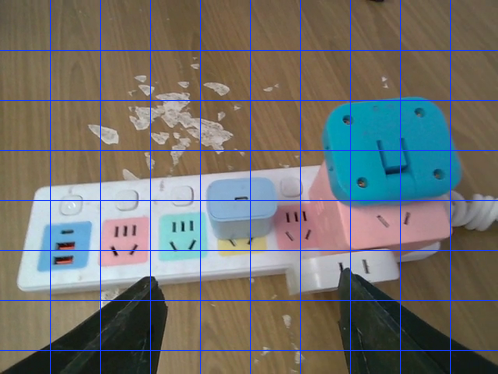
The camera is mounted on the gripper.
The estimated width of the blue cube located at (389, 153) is three inches.
